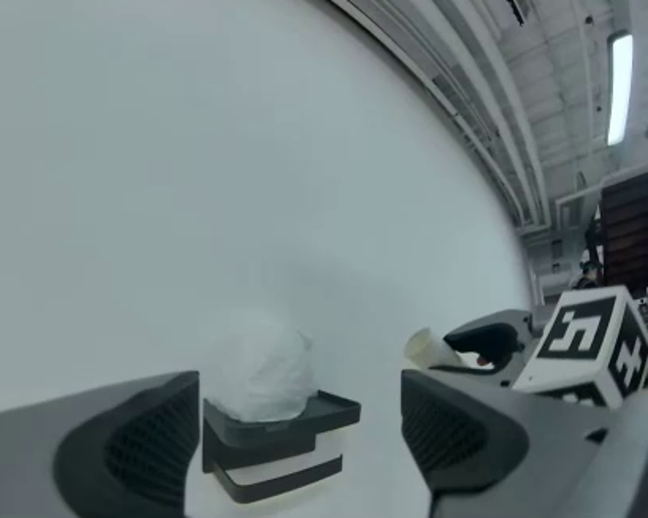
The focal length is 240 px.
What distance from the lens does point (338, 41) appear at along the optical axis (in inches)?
26.35

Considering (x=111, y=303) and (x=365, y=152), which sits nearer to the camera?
(x=111, y=303)

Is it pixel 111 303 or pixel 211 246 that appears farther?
pixel 211 246

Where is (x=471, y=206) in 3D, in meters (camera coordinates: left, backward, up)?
(-0.757, -1.113, 0.264)

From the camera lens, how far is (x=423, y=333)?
0.255 m

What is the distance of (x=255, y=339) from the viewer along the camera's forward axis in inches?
9.78

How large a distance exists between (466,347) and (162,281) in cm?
36.1

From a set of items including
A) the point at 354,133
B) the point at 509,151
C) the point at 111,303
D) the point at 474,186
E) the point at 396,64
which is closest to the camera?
the point at 111,303

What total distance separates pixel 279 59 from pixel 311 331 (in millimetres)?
580

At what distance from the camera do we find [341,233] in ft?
1.390

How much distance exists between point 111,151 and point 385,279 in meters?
0.496

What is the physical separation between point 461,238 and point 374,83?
0.671 metres

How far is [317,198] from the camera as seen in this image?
1.327 ft

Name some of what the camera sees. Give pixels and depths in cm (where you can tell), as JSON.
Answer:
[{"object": "holder", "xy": [278, 445]}, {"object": "roll", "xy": [257, 368], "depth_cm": 22.6}]

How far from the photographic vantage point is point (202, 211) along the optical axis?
271 millimetres

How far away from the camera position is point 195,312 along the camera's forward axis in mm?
243

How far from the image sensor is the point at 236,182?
1.019 ft

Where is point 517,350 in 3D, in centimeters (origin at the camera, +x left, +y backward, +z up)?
(-19.1, -19.4, -9.0)
